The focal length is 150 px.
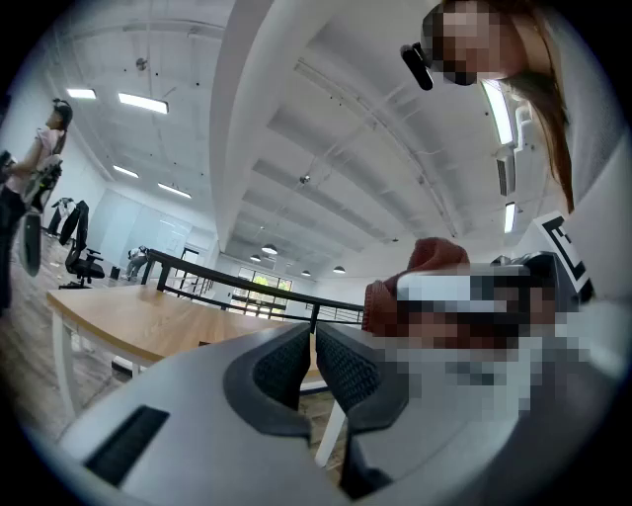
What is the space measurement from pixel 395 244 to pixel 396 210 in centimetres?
217.2

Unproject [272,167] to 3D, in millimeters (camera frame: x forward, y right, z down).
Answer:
(3455, -1089, -2136)

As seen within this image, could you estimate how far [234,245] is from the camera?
714.5 centimetres

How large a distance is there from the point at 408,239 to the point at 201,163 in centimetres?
738.5

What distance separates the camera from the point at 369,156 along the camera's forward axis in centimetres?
256.7

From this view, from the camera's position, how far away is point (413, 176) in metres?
2.64

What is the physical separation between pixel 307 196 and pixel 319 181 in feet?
2.12

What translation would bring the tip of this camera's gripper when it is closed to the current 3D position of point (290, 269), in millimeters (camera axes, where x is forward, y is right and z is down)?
(7971, -1319, 945)

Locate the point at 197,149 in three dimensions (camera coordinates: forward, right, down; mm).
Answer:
(2907, -3095, -2694)

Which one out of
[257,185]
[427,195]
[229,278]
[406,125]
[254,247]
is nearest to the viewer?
[229,278]

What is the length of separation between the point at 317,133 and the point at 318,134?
0.086 ft

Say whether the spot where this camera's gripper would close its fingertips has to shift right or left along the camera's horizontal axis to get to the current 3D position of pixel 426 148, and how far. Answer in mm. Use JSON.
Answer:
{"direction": "right", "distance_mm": 1955}

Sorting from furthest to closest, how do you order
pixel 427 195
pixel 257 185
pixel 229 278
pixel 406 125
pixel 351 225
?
pixel 351 225 > pixel 257 185 > pixel 427 195 > pixel 406 125 > pixel 229 278

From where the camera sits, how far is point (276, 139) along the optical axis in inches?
104.41

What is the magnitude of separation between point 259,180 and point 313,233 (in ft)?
9.55

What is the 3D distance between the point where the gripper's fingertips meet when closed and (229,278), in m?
1.28

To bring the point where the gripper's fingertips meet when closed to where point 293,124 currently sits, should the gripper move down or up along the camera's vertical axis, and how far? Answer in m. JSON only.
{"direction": "up", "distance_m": 2.382}

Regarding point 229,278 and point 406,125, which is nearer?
point 229,278

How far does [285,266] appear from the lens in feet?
26.16

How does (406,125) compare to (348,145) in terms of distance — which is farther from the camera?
(348,145)

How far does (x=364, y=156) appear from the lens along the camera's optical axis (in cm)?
260.0

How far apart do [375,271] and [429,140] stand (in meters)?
5.29

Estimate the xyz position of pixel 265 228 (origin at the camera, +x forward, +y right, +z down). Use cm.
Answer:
(629.6, -216.1, -97.4)

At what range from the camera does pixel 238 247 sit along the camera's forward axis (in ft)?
23.82

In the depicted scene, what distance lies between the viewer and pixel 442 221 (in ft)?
11.91

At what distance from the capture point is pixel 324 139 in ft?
8.05

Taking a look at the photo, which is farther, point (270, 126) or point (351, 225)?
point (351, 225)
